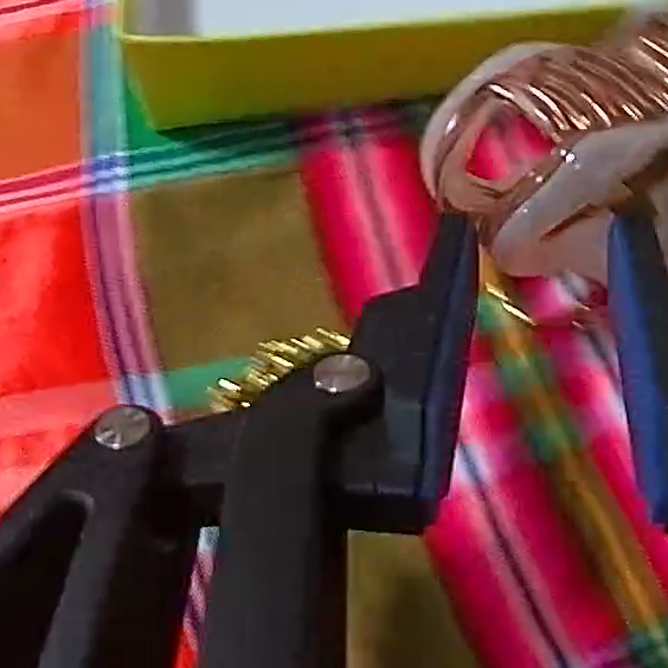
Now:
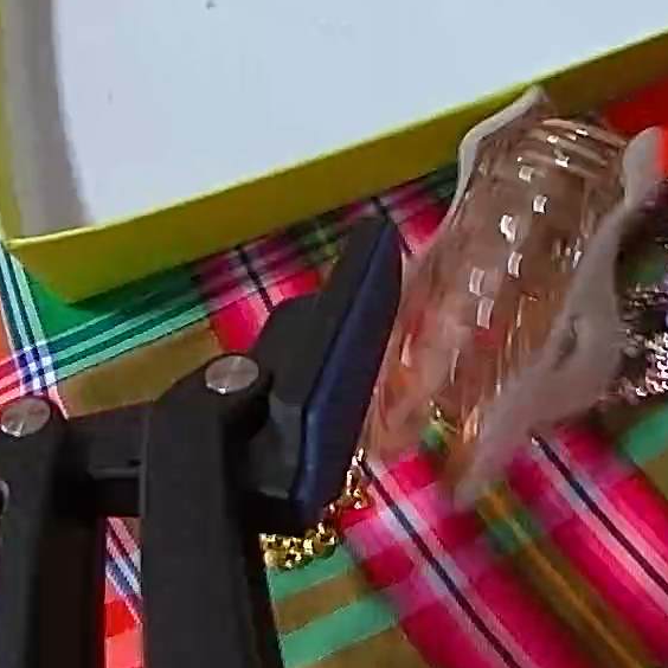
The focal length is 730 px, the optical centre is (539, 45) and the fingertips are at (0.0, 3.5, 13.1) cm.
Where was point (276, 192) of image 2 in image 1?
[388, 49]
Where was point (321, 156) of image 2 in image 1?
[440, 21]
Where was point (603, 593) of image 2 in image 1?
[630, 520]
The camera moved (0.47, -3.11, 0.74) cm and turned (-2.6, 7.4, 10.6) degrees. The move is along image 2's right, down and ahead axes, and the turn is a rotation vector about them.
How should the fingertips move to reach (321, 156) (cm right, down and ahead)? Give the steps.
Match in image 1: (440, 21)
Lens distortion: small
Without the rotation = (440, 21) rotated by (2.6, -7.4, -10.6) degrees = (336, 15)
Parallax in y = 15 - 156 = -141 px
Pixels from centre = 15 - 45 = -30 px
Depth = (focal length · move down - pixels from centre · move ahead) / parallax = (730 · (-3.11) - (-30) · 0.74) / (-141) = (-2270.3 - (-22.2)) / (-141) = -2248.1 / (-141) = 15.9 cm
Right of the camera ≈ -5.0 cm
Down from the camera ≈ 2.5 cm
From the fingertips = (right, down, depth) - fingertips = (-5.0, 2.5, 15.9) - (0.0, 3.5, 13.1) = (-5.0, -1.0, 2.8) cm
Between the fingers? no
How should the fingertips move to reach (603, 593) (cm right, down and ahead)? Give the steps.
Match in image 1: (630, 520)
Lens distortion: too large to triangulate
Depth ≈ 12.6 cm
Right of the camera ≈ 1.4 cm
Down from the camera ≈ 12.0 cm
From the fingertips = (right, down, depth) - fingertips = (1.4, 12.0, 12.6) - (0.0, 3.5, 13.1) = (1.4, 8.5, -0.5) cm
Between the fingers? no
